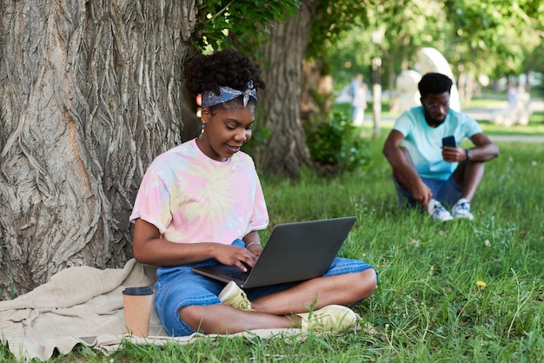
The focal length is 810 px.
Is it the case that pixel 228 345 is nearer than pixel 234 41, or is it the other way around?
pixel 228 345

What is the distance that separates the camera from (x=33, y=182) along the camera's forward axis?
4.07m

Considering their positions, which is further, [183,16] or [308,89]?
[308,89]

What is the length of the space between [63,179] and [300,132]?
18.5 feet

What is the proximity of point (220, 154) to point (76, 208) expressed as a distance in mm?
839

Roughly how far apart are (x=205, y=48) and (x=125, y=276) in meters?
1.52

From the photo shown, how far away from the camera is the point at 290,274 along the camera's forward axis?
3.73 meters

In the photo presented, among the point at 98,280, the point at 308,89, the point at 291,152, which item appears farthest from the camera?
the point at 308,89

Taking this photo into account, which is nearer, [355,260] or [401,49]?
[355,260]

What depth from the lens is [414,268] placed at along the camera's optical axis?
15.6 feet

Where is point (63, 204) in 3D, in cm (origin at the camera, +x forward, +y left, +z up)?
(412, 106, -12)

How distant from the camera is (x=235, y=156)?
13.5 feet

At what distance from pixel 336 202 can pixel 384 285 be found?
2826mm

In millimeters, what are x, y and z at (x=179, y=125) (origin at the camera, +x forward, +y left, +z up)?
(4703, 540, 327)

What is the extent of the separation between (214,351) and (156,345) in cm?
27

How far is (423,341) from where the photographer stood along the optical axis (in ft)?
11.9

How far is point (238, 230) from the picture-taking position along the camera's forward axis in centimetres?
402

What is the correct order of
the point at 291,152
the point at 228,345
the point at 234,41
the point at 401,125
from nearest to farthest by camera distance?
the point at 228,345
the point at 234,41
the point at 401,125
the point at 291,152

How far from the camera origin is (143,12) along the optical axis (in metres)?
4.35

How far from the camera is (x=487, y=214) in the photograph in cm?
641

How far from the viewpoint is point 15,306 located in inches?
152

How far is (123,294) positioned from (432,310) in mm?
1543

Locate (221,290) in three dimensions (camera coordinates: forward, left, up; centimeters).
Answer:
(379, 24, -51)
